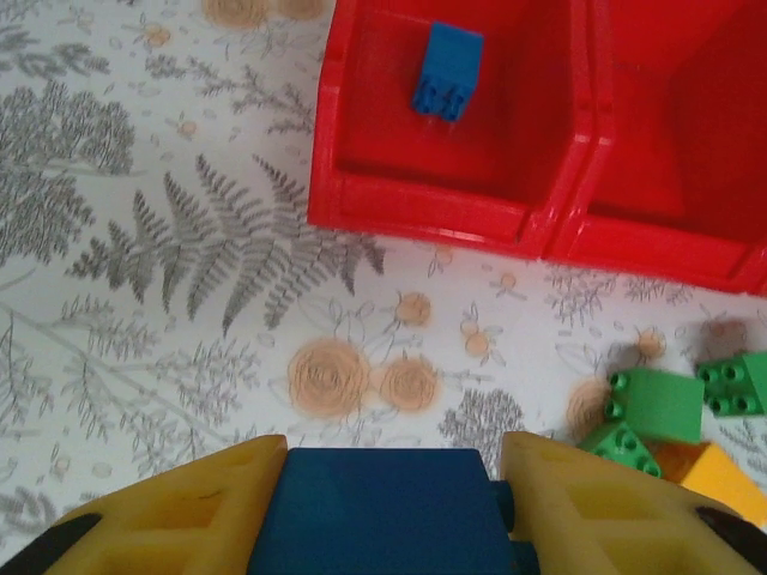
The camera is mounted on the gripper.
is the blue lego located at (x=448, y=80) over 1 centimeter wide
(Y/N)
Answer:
Y
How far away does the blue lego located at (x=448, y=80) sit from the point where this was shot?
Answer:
25.9 centimeters
